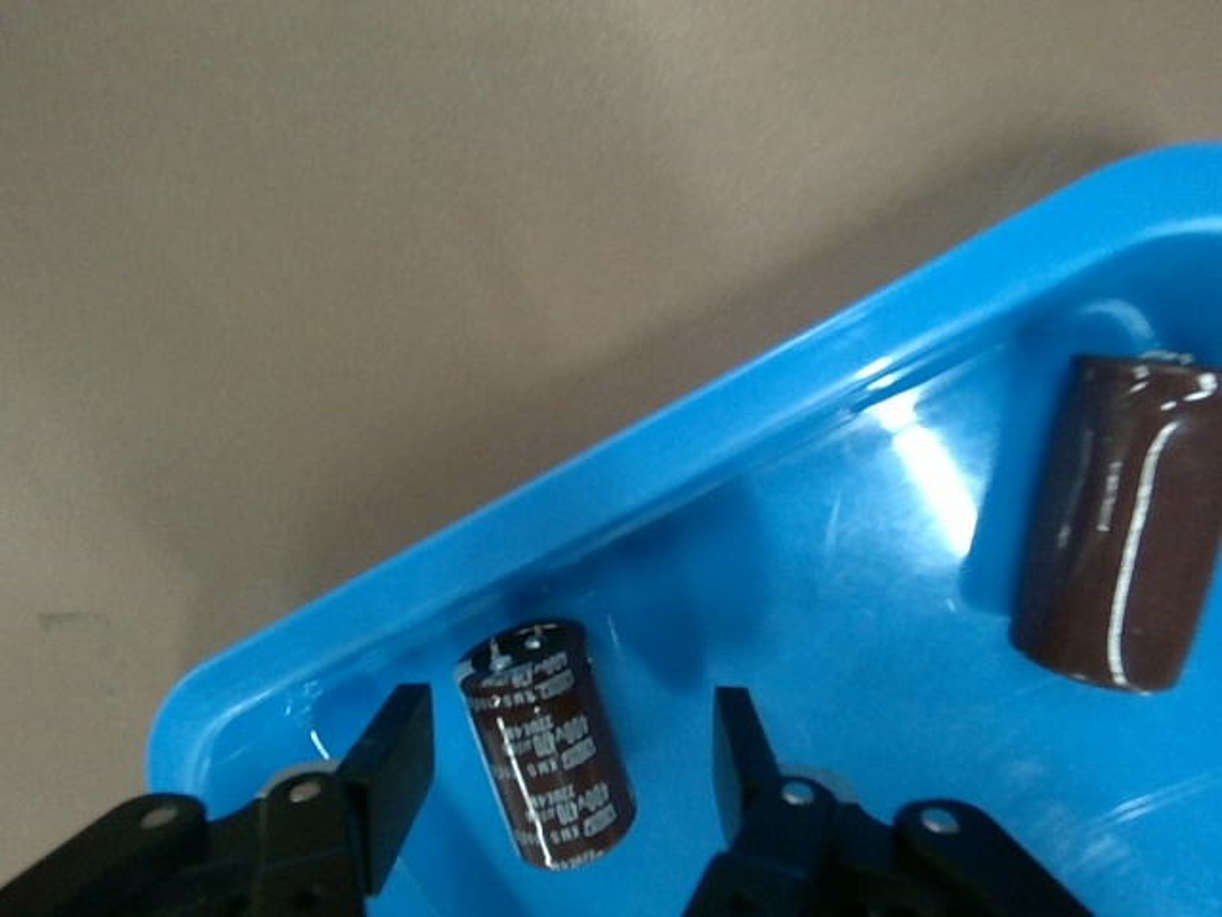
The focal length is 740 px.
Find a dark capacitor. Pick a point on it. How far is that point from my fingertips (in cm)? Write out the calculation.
Where the fingertips would meet: pixel (570, 746), depth ≈ 16.4 cm
Dark capacitor: pixel (548, 746), depth ≈ 15.3 cm
Ahead = object depth - fingertip depth = 15.3 - 16.4 = -1.1 cm
Right of the fingertips ≈ -0.4 cm
Down from the fingertips ≈ -0.4 cm
Straight-line distance = √(ahead² + right² + down²) = √((-1.1)² + (-0.4)² + (-0.4)²) = 1.2 cm
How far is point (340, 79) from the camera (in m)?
0.155
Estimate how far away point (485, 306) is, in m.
0.163
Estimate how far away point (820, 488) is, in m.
0.159
